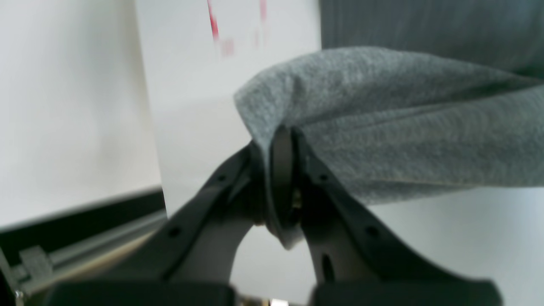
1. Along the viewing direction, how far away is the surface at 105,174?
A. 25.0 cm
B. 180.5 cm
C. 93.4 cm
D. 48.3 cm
D
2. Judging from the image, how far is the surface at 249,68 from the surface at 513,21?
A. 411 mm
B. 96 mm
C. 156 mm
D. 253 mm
D
